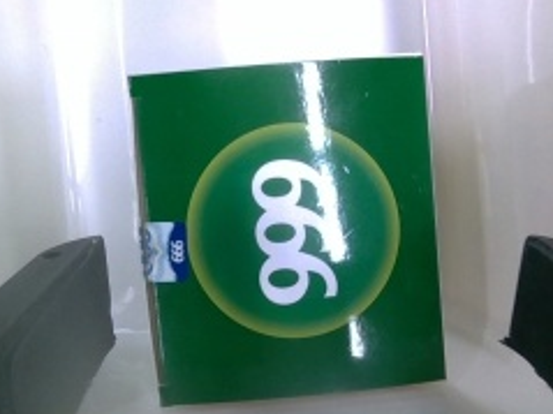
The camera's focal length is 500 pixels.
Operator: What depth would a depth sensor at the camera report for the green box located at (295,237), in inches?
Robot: 5.0
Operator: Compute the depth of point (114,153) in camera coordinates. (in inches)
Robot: 8.6
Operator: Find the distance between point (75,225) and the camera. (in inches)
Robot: 8.6
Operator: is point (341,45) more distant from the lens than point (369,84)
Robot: yep
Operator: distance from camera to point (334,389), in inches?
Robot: 5.0
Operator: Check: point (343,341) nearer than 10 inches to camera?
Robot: yep
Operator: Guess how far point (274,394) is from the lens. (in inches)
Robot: 5.0
